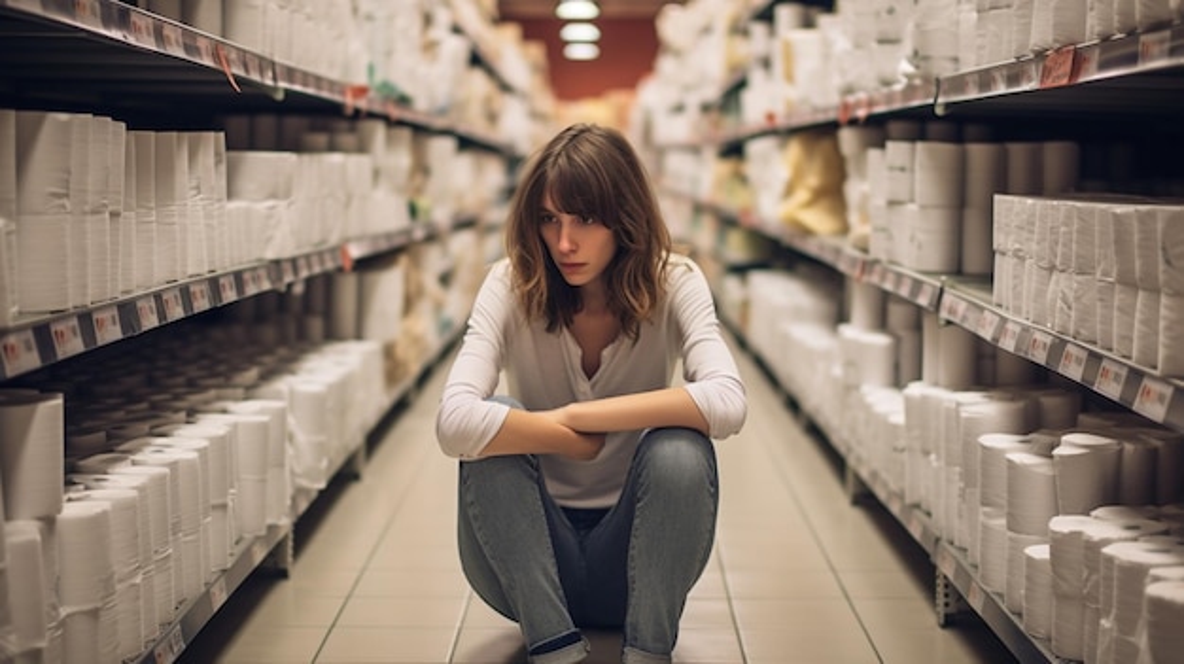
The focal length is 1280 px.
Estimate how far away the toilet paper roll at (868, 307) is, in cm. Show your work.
Edge pixels: (865, 282), (865, 329)
Actual size ≈ 14.5 cm
Apparent size = 329 − 282 = 47 px
Distance from the camera = focal length × actual size ÷ apparent size = 1280 × 14.5 ÷ 47 = 394.9 cm
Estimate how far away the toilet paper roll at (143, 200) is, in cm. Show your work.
Edge pixels: (140, 131), (143, 289)
Actual size ≈ 29.4 cm
Apparent size = √((143 − 140)² + (289 − 131)²) = 158 px
Distance from the camera = focal length × actual size ÷ apparent size = 1280 × 29.4 ÷ 158 = 238.2 cm
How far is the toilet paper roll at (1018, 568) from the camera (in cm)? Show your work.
Edge pixels: (1028, 535), (1019, 614)
Actual size ≈ 14.9 cm
Apparent size = √((1028 − 1019)² + (614 − 535)²) = 80 px
Distance from the camera = focal length × actual size ÷ apparent size = 1280 × 14.9 ÷ 80 = 238.4 cm
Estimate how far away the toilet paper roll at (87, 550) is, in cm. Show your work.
Edge pixels: (82, 501), (87, 609)
Actual size ≈ 16.3 cm
Apparent size = √((87 − 82)² + (609 − 501)²) = 108 px
Distance from the camera = focal length × actual size ÷ apparent size = 1280 × 16.3 ÷ 108 = 193.2 cm
